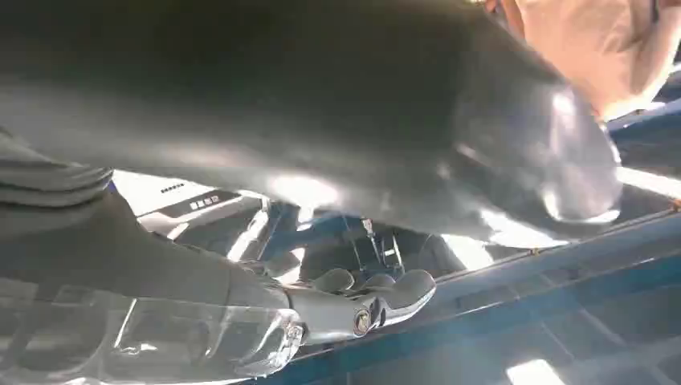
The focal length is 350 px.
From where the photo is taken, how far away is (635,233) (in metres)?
2.223
